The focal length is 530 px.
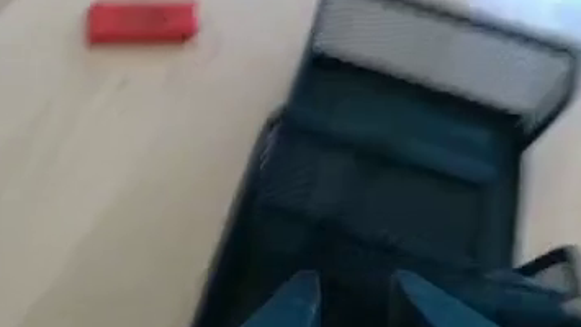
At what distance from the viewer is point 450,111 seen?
9.57 inches

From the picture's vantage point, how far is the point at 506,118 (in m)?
0.245

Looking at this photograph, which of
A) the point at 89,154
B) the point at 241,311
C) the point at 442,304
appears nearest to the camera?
the point at 442,304

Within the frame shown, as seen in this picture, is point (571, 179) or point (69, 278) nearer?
point (69, 278)

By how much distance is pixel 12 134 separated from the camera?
0.720ft

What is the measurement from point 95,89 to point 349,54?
4.48 inches

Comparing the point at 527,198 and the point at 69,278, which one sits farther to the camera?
the point at 527,198

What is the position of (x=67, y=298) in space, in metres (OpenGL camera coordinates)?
(-0.082, -0.050, -0.191)

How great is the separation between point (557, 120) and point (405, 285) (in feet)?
0.676

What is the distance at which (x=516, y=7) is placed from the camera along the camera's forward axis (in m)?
0.298

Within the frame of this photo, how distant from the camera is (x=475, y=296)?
0.505 feet

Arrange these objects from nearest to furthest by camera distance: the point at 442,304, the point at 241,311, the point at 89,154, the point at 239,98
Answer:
the point at 442,304 < the point at 241,311 < the point at 89,154 < the point at 239,98

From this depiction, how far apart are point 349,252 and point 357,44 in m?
0.105

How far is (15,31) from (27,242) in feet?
0.341

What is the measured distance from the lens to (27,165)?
21.4 centimetres

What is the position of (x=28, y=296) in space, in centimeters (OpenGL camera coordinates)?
(-9.5, -4.9, -18.9)

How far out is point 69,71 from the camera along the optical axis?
0.239 metres

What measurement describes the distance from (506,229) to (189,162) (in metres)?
0.135

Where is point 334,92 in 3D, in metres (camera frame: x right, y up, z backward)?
(0.020, 0.031, -0.238)

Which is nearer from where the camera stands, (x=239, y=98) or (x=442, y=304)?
(x=442, y=304)

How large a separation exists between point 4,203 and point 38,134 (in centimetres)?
3.3

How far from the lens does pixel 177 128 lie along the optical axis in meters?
0.232

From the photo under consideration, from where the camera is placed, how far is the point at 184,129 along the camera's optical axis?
232 mm
